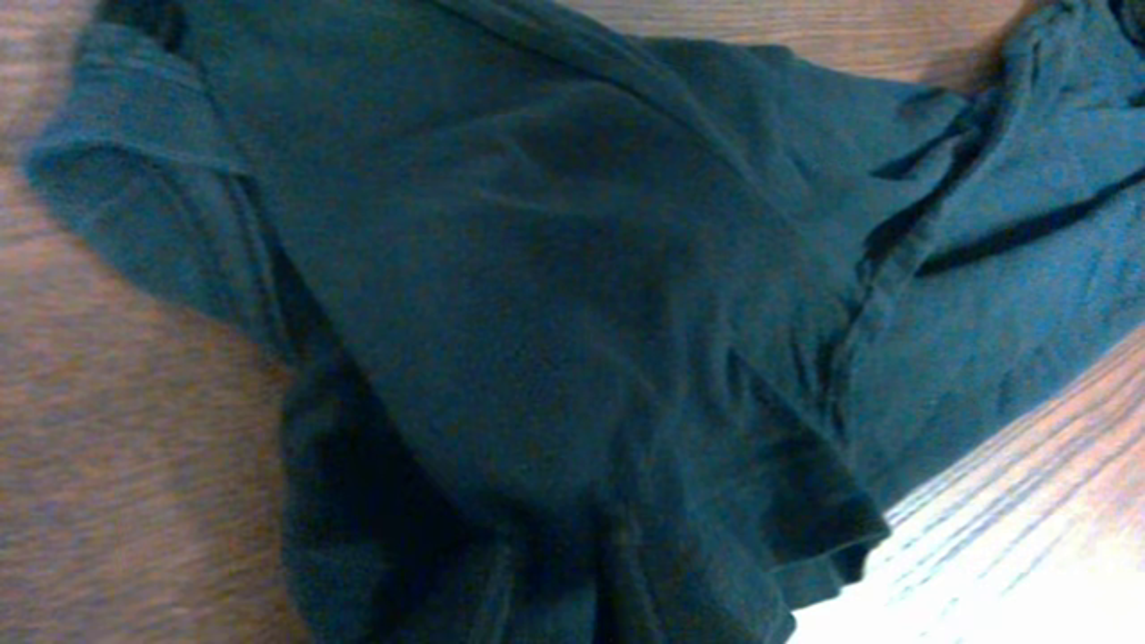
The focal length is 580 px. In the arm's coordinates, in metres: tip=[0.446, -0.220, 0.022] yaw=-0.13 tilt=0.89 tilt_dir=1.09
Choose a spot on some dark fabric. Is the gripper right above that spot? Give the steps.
Dark fabric: at (666, 279)
Spot straight below the gripper: (519, 530)
Gap right in the picture ≈ 0.035 m
Gap up in the picture ≈ 0.061 m
Picture right, in the arm's axes = (cos(yaw), sin(yaw)) = (cos(-0.13), sin(-0.13)) = (0.992, -0.130)
Picture up, in the arm's axes = (-sin(yaw), cos(yaw)) = (0.130, 0.992)
Move = gap right × picture right + gap up × picture up = 0.035 × (0.992, -0.130) + 0.061 × (0.130, 0.992) = (0.043, 0.056) m
Target = tip + move = (0.446, -0.220) + (0.043, 0.056) = (0.489, -0.164) m
Length of the move = √(0.043² + 0.056²) = 0.071 m
Lined up (within 0.02 m)? 0.071 ≥ 0.02, so no
